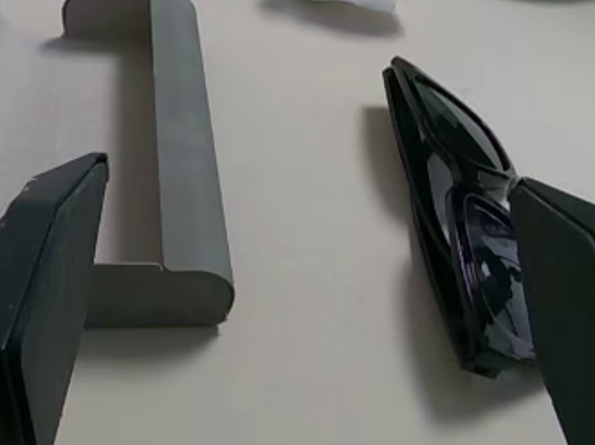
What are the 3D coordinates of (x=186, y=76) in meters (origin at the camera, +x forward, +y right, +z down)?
(0.264, -0.042, -0.056)

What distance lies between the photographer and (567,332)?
106 mm

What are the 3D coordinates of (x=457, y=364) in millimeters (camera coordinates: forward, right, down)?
(234, 50, 45)

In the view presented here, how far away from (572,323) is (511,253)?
0.152 m

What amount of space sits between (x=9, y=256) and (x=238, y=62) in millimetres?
246

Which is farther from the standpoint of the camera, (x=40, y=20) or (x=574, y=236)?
(x=40, y=20)

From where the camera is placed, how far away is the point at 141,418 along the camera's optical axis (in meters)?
0.198

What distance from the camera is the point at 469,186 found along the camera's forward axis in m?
0.262

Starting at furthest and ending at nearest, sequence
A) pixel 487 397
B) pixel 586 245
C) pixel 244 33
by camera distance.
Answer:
pixel 244 33
pixel 487 397
pixel 586 245

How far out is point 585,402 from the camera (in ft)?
0.329

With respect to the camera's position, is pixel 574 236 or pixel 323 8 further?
pixel 323 8

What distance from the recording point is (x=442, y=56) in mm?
362

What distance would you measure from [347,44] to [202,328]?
7.34 inches

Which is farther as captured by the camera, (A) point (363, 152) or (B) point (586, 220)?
(A) point (363, 152)

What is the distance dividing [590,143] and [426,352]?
0.159 meters

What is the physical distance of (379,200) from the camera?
0.913ft

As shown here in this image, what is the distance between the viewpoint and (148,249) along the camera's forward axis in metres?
0.238

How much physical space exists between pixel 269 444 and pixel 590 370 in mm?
120

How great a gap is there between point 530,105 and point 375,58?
78mm

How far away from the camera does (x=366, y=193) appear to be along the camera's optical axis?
0.280 metres

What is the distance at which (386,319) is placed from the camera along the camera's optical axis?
9.44 inches

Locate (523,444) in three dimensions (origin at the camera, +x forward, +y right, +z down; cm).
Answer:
(22.0, 6.6, 6.5)

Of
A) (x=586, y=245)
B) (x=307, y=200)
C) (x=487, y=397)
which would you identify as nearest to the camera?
(x=586, y=245)
